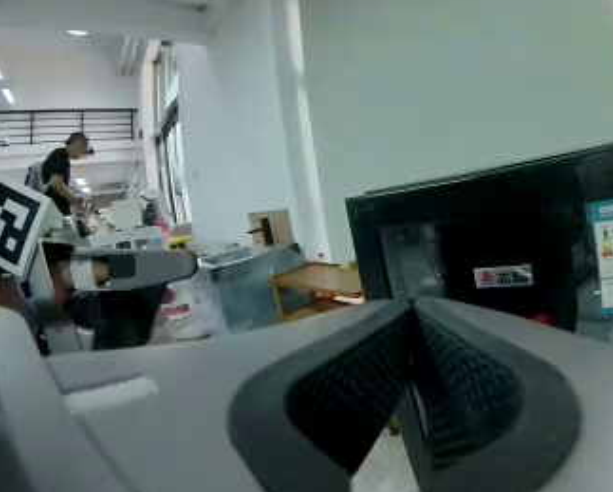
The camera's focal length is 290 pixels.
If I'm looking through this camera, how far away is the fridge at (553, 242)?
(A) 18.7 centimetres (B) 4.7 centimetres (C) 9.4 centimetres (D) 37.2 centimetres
A
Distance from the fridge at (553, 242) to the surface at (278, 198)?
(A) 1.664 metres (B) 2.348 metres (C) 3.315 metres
A
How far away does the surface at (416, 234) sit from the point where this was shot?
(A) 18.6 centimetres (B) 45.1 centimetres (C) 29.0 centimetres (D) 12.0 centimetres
C
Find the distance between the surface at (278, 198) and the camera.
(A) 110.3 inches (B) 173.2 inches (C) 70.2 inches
C
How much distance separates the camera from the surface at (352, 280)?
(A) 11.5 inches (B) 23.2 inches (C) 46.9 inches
C
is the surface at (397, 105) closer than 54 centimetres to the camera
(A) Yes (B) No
B
